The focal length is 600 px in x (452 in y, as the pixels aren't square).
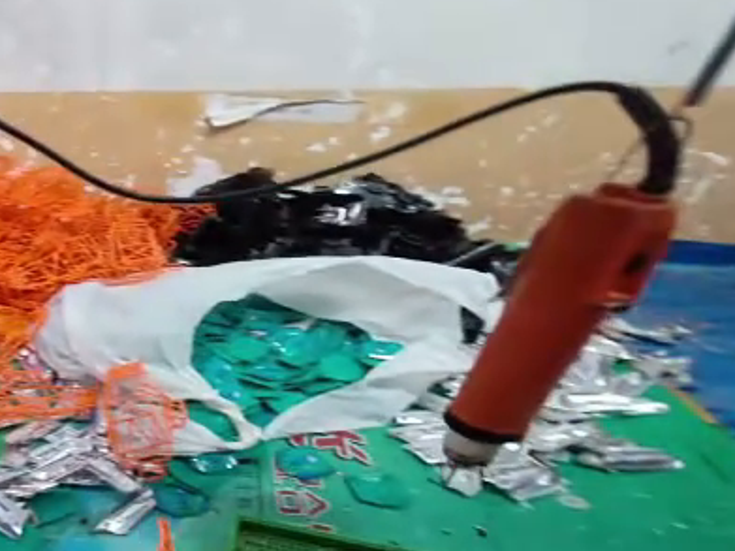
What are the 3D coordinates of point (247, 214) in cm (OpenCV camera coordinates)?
(-15.3, -11.4, 84.1)

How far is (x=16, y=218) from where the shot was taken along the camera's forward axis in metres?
0.680

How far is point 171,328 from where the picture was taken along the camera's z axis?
0.523 metres

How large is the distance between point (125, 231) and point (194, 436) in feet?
1.129

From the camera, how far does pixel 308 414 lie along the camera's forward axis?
553 mm

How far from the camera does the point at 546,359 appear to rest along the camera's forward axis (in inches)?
14.53

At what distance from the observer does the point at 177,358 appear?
0.529m

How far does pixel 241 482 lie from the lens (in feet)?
1.510

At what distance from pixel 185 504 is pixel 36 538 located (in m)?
0.115

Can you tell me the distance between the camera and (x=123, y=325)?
517mm

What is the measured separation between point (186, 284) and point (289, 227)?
282 millimetres

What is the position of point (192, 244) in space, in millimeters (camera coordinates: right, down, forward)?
(-205, -56, 747)

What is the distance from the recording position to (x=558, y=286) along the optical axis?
0.352 metres

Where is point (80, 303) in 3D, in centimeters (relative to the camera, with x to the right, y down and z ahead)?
(-27.5, 3.2, 56.4)

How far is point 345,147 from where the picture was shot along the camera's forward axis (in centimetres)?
97.5
